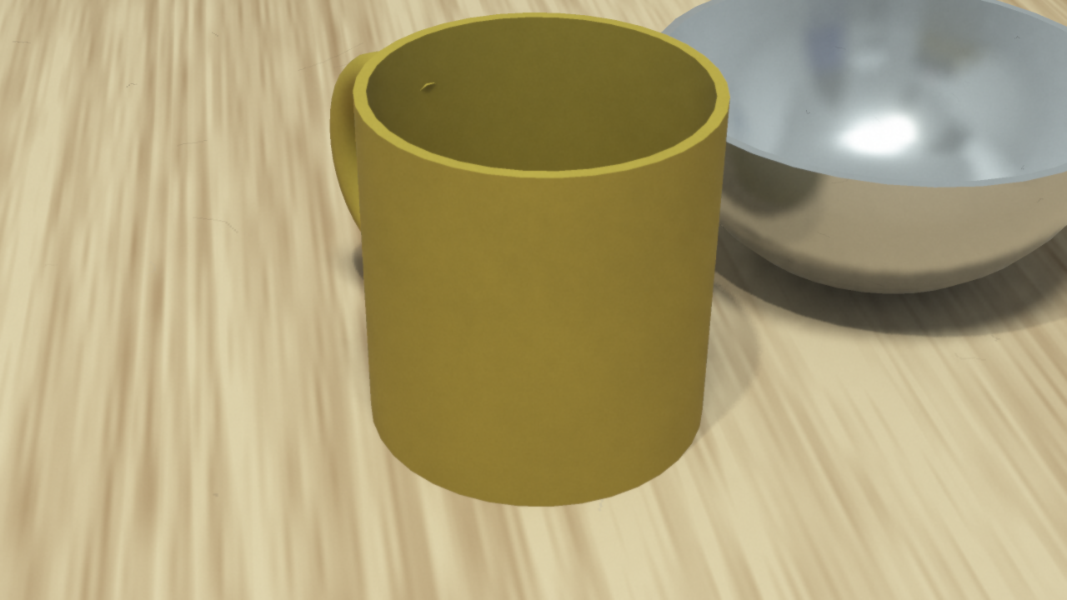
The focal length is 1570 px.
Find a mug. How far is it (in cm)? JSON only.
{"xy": [535, 272], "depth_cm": 34.3}
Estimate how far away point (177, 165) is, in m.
0.522
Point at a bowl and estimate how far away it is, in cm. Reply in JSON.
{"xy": [889, 123], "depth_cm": 51.7}
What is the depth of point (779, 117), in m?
0.514
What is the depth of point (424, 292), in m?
0.356
